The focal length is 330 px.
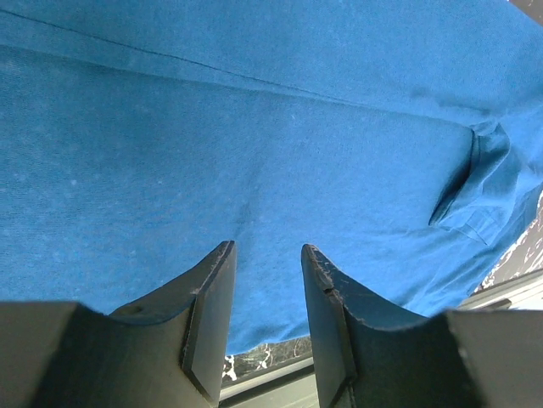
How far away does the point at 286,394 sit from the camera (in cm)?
38.0

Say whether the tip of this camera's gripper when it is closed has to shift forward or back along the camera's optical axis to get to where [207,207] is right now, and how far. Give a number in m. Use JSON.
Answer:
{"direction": "forward", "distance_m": 0.061}

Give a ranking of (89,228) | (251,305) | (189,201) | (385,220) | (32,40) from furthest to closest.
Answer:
1. (385,220)
2. (251,305)
3. (189,201)
4. (89,228)
5. (32,40)

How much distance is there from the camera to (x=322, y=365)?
9.4 centimetres

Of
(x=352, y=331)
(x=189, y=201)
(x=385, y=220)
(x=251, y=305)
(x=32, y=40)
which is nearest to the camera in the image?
(x=352, y=331)

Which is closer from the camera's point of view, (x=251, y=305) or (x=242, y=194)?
(x=242, y=194)

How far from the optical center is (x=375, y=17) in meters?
0.201

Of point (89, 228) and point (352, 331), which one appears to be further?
point (89, 228)

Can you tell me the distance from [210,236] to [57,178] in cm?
9.5

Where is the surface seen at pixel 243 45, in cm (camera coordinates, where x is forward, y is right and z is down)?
(17.4, -1.6, -8.5)

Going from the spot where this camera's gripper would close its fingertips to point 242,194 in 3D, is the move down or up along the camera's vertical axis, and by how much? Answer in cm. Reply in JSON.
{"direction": "up", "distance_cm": 2.8}

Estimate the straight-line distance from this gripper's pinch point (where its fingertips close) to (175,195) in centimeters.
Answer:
7.8

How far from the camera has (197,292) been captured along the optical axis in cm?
8.7

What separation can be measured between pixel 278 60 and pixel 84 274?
0.546 feet

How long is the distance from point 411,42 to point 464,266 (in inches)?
13.19

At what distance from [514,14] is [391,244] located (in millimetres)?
215

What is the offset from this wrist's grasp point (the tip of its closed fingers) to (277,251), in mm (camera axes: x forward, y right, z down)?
(110, 5, 15)

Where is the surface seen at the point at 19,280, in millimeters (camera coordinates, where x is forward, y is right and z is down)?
(175, -136, 39)

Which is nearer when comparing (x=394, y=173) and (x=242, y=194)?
(x=242, y=194)

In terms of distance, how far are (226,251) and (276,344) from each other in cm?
23.1

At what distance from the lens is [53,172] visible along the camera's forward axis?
0.521ft

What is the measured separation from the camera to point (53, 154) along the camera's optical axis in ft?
0.508

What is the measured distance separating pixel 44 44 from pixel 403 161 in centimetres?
25.4

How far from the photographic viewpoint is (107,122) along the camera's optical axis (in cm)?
16.0

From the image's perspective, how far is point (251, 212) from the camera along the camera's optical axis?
229 millimetres

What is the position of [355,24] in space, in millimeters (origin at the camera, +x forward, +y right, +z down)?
(196, 49, -109)

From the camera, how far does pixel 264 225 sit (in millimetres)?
240
